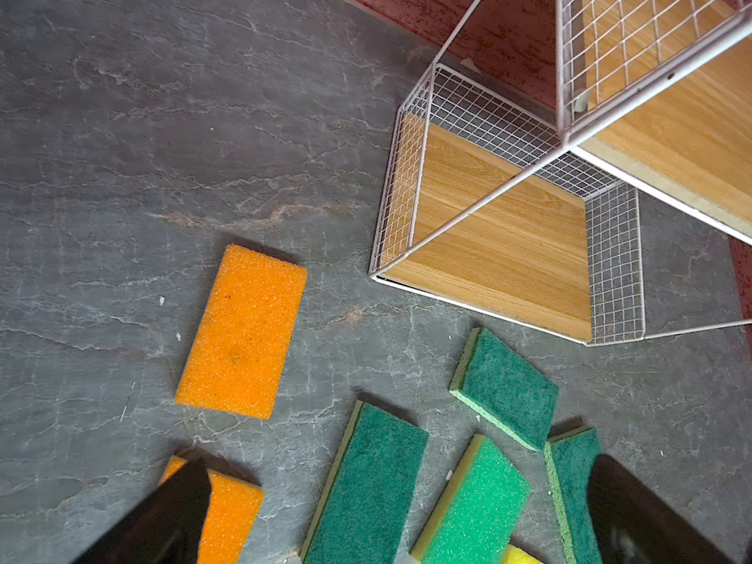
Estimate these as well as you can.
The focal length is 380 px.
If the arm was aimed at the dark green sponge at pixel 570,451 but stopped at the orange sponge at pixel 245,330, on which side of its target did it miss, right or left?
left
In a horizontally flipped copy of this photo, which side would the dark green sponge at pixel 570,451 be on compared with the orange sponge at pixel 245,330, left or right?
left
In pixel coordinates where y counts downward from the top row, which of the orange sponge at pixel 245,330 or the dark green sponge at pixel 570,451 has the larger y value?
the dark green sponge
